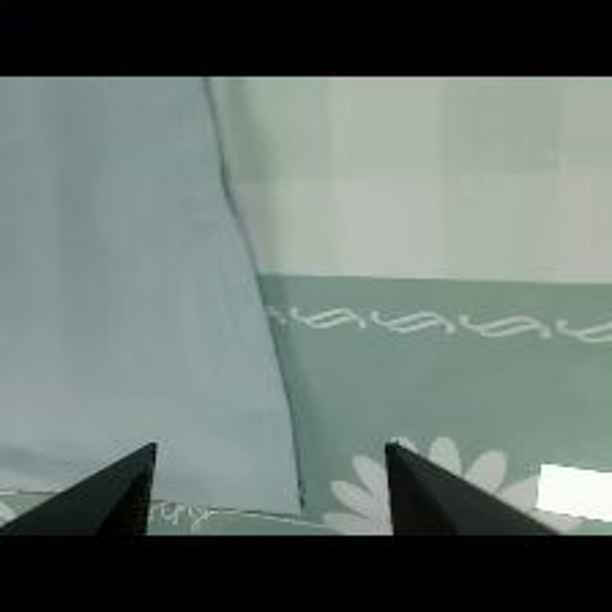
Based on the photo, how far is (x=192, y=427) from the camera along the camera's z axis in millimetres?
328

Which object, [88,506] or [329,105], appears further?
[329,105]

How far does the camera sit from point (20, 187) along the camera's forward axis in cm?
29.8

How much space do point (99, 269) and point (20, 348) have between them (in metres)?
0.076

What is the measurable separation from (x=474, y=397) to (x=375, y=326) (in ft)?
0.174

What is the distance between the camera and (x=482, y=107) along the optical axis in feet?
0.742

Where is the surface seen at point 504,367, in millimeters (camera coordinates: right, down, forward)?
(100, 12, 264)

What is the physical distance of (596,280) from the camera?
238 millimetres

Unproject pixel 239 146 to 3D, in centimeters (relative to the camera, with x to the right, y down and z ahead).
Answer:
(-1.1, -8.0, 25.8)

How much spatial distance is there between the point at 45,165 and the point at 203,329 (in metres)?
0.105

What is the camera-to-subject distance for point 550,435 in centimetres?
27.1

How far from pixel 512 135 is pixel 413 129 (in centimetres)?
3.5

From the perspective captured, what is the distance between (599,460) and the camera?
268 mm

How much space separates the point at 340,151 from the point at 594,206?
9.5cm

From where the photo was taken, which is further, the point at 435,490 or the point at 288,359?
the point at 288,359

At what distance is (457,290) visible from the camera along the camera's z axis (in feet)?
0.838

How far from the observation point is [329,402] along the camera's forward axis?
0.299 m

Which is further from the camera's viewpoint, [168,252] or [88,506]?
[168,252]

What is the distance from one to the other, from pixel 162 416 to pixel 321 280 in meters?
0.119

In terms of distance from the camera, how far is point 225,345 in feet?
0.982

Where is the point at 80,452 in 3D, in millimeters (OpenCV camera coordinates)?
(-107, 65, 361)
